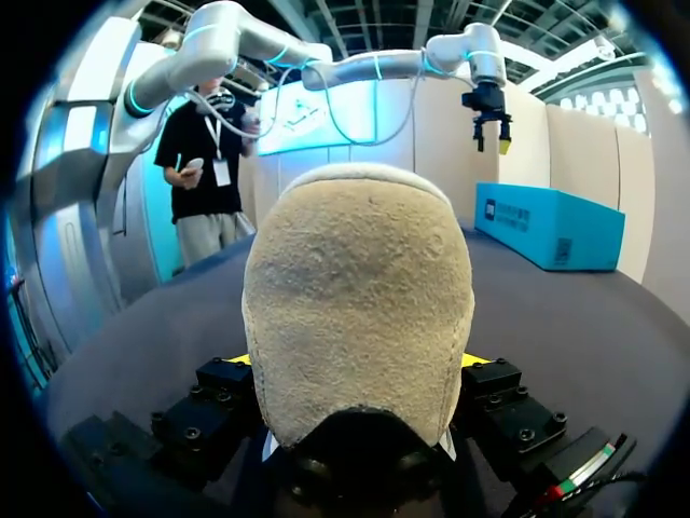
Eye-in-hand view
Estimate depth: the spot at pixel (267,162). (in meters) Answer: 1.92 m.
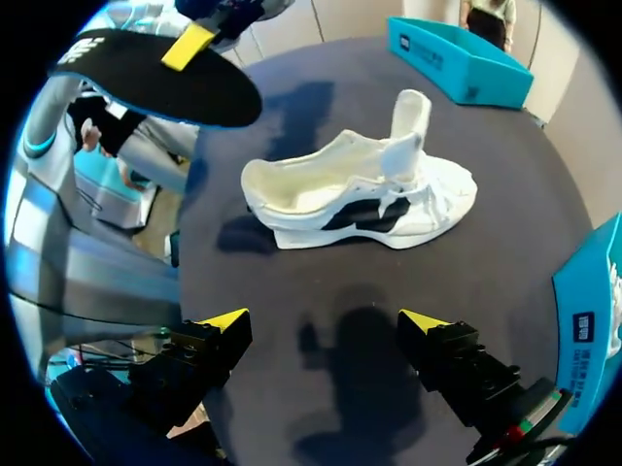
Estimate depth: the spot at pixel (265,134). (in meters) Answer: 0.37 m.
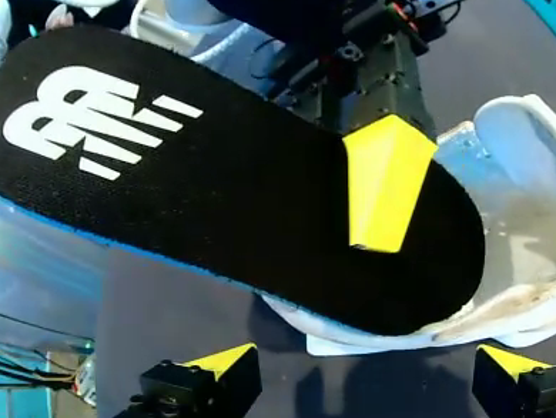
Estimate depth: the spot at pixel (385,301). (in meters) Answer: 0.09 m.
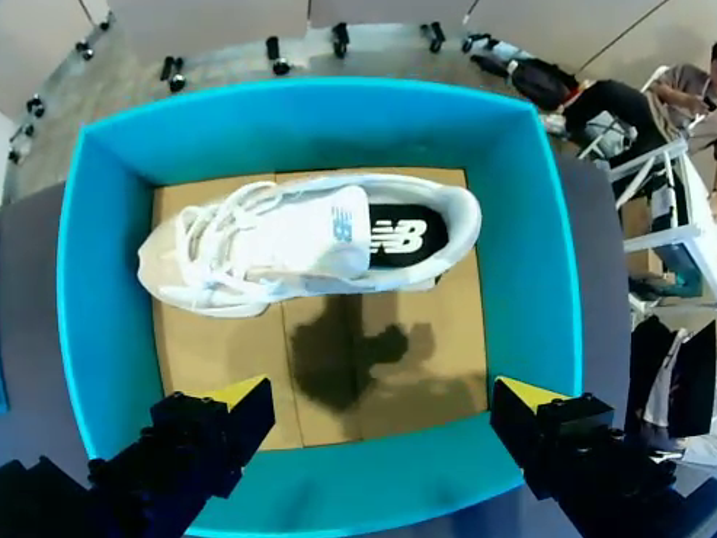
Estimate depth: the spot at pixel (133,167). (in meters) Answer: 0.22 m.
